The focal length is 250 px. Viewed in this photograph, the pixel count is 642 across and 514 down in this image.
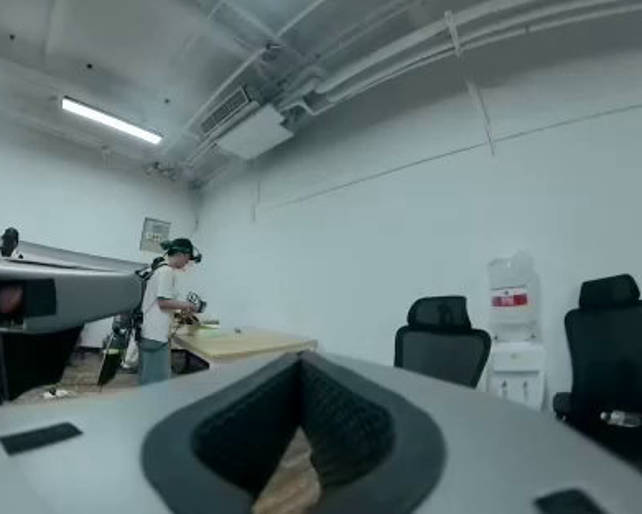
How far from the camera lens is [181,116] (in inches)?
99.86

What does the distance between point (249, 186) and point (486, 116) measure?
8.466 feet

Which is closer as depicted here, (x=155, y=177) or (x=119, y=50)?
(x=119, y=50)

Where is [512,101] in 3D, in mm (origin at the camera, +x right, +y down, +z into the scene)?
(1284, -979, 1236)

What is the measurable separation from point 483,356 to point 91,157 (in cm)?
457.8

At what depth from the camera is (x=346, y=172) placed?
6.695ft

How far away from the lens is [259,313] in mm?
2513

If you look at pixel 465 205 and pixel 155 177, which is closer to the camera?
pixel 465 205

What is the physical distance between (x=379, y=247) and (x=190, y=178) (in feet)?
11.20

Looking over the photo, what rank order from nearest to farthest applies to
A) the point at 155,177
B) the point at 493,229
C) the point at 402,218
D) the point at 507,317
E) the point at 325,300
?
the point at 507,317 < the point at 493,229 < the point at 402,218 < the point at 325,300 < the point at 155,177

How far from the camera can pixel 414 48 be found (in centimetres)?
126.4

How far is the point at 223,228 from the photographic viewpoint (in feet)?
10.60

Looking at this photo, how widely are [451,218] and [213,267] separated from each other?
2.96 metres

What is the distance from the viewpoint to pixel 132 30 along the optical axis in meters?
1.32

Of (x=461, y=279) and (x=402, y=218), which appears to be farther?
(x=402, y=218)

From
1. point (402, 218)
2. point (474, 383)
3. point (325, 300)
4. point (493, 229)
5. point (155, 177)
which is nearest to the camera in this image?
point (474, 383)

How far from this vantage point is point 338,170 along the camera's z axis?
2.10m

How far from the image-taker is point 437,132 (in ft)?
5.17

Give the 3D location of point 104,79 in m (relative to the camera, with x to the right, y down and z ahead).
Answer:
(-2.359, -1.905, 1.737)

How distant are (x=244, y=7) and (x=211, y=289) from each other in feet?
10.54

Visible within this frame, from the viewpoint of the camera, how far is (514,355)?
97.0 centimetres

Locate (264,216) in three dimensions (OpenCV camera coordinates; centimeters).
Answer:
(-63.0, -44.5, 268.1)

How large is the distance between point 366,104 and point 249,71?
1.18 meters
